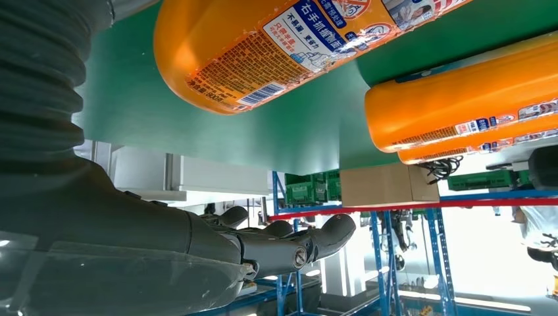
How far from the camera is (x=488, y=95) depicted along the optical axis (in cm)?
24.2

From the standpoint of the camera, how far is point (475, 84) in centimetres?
24.8

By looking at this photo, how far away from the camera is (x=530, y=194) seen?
1.945 meters

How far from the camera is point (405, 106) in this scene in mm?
284

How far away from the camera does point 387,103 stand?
0.964 feet

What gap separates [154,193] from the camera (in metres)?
1.178
